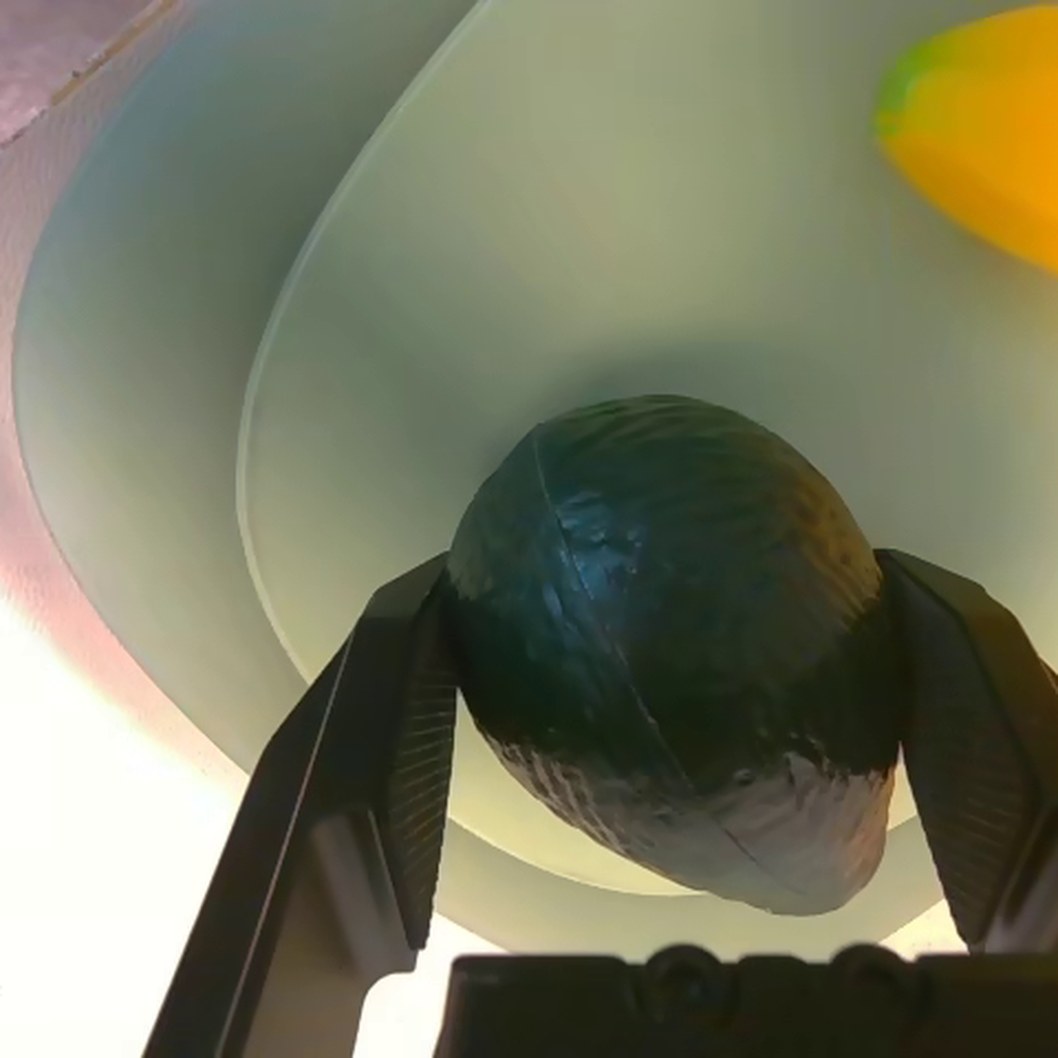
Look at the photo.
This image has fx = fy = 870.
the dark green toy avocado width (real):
0.053 m
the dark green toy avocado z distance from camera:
0.094 m
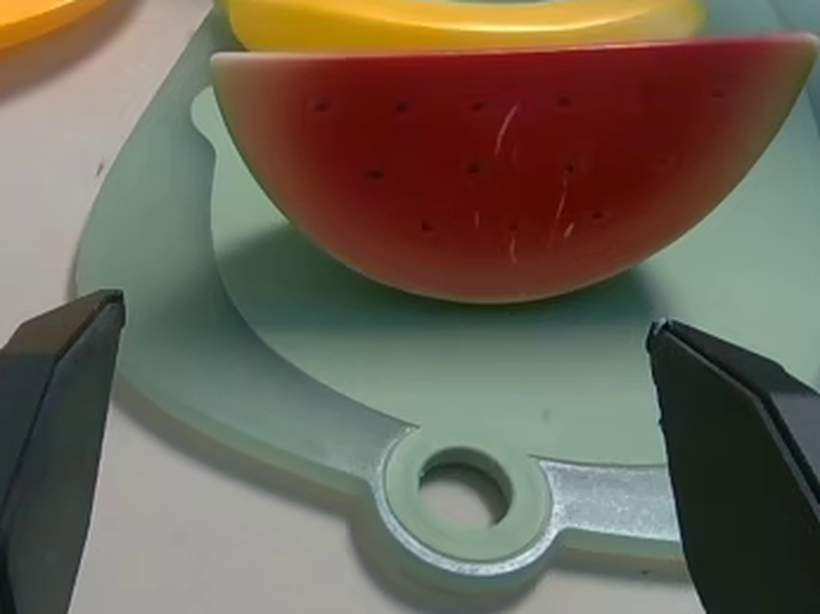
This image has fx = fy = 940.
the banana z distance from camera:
0.272 m
